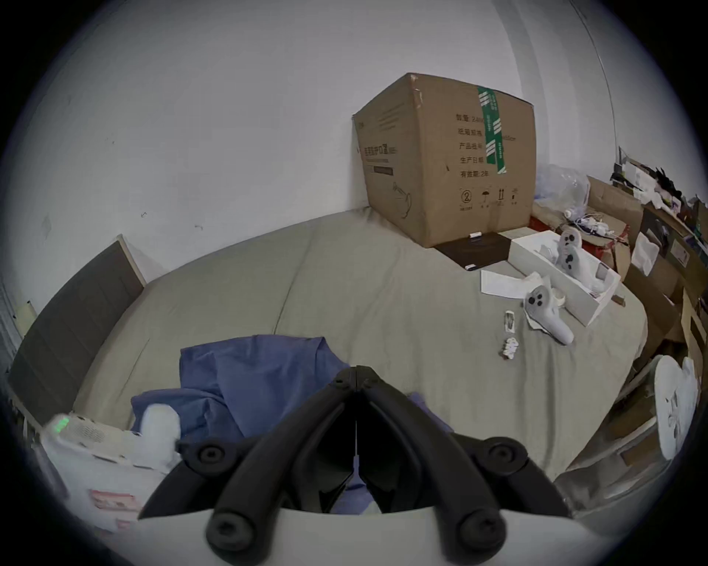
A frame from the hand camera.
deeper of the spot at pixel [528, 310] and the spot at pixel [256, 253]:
spot at pixel [256, 253]
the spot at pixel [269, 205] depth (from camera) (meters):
0.958
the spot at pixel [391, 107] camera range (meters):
0.474
